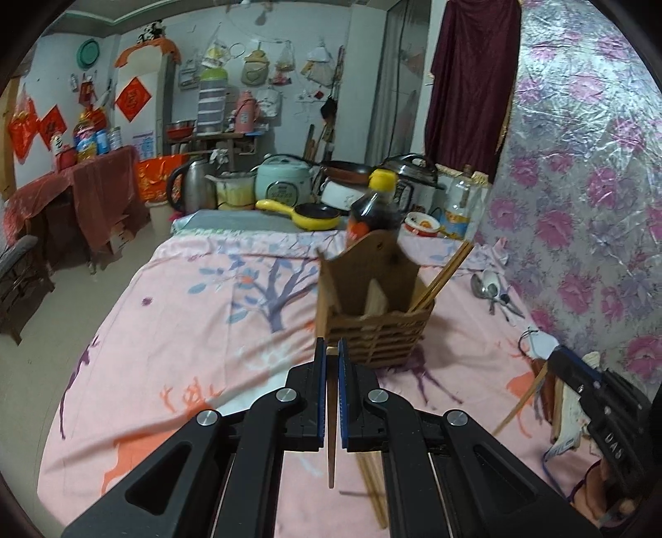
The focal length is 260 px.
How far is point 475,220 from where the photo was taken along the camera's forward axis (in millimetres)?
799

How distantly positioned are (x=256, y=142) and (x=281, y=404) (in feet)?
7.442

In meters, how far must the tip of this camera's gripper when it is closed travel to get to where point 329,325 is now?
0.166

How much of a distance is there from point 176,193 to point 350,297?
923 millimetres

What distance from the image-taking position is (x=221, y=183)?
0.839m

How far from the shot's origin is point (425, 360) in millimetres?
390

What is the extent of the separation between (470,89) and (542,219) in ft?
2.042

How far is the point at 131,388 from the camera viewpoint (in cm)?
25.9

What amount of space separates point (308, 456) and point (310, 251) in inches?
18.65

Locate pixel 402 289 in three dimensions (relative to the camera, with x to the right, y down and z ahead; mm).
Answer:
(101, 11, 357)

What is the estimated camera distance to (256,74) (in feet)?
5.356

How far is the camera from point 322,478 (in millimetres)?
228

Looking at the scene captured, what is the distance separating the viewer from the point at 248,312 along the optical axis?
43.3cm

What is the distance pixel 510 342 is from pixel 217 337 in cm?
56.7

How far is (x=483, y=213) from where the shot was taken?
2.448 feet

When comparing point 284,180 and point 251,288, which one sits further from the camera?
point 284,180

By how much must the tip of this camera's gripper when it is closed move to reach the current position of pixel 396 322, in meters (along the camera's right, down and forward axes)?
(0.082, 0.017, 0.186)

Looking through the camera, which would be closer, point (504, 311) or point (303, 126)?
point (504, 311)

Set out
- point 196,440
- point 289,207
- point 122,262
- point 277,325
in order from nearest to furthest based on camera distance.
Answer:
point 196,440 → point 277,325 → point 289,207 → point 122,262

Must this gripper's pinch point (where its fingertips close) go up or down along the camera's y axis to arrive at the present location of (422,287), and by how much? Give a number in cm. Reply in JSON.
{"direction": "up", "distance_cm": 2.7}

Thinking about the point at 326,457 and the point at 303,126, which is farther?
the point at 303,126

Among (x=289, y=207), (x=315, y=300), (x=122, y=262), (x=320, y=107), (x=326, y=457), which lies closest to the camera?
(x=326, y=457)

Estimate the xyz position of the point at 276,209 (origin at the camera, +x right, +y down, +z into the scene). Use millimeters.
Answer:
(-186, -241, 812)

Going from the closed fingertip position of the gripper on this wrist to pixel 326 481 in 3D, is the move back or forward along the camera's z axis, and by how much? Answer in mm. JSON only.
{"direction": "forward", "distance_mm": 94}

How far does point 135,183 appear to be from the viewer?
1.430m

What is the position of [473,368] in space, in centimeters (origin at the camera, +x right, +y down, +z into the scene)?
(24.6, 15.1, 37.7)

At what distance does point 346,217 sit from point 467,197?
456 millimetres
